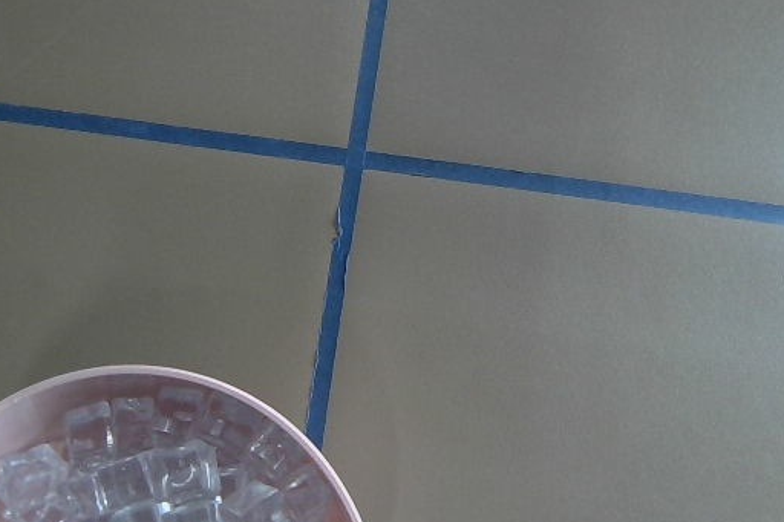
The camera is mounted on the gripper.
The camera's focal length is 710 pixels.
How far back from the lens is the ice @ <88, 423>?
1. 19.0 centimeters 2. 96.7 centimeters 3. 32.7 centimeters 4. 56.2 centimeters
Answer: 3
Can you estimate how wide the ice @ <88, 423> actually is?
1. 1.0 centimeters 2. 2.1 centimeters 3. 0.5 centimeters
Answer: 2
